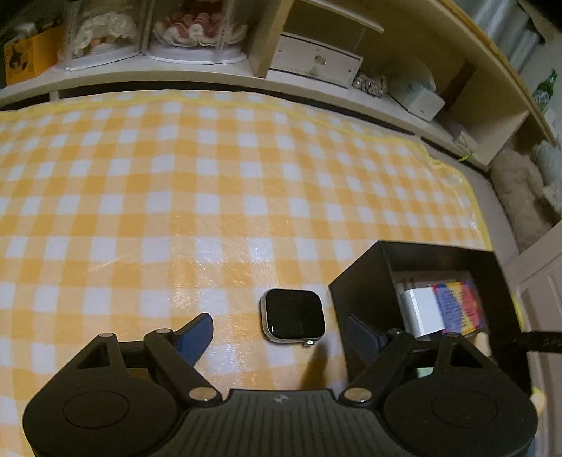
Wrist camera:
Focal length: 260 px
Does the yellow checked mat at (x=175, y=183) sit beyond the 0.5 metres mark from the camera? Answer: No.
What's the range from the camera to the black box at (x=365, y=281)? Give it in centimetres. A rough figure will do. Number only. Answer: 16
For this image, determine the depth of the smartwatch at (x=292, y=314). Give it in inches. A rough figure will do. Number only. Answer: 7
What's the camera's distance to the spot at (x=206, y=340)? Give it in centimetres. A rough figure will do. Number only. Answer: 13
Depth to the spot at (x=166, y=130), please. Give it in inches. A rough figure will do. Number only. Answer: 8
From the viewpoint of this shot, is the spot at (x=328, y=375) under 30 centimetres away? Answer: Yes.
